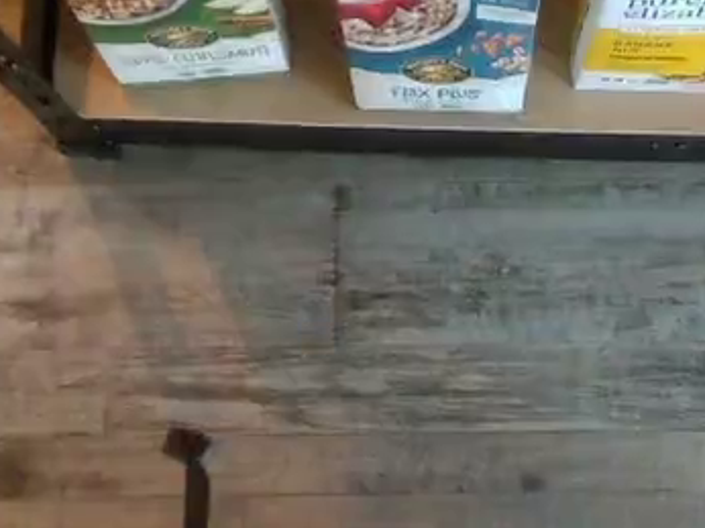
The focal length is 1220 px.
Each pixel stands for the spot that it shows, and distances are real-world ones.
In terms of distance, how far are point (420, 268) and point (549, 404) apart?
15.0 cm

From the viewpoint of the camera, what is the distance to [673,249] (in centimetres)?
96.8

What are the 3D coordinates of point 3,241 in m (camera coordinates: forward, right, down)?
(1.018, -0.275, -0.016)

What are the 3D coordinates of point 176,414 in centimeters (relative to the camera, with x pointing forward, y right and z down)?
(97.7, -13.7, 11.8)

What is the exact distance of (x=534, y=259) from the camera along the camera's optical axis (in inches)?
38.43

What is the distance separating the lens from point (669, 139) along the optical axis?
0.921 m

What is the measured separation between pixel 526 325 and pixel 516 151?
138mm

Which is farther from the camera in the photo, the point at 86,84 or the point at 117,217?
the point at 117,217

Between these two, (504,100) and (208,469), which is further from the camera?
(208,469)

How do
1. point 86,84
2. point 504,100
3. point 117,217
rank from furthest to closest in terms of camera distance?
point 117,217 → point 86,84 → point 504,100

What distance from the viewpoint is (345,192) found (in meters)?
1.001

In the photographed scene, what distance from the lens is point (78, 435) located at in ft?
3.218

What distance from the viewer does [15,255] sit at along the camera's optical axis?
101.5cm

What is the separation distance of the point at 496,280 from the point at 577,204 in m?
0.091

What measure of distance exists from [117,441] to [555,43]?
0.455 metres

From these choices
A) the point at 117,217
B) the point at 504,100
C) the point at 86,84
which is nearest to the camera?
the point at 504,100

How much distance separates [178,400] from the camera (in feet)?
3.212

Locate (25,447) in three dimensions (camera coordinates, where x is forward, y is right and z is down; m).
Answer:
(0.983, -0.252, 0.143)

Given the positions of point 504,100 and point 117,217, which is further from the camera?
point 117,217

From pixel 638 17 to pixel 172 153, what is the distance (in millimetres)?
409

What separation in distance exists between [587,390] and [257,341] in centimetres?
26.4

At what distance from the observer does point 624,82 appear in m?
0.897

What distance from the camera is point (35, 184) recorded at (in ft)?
3.361
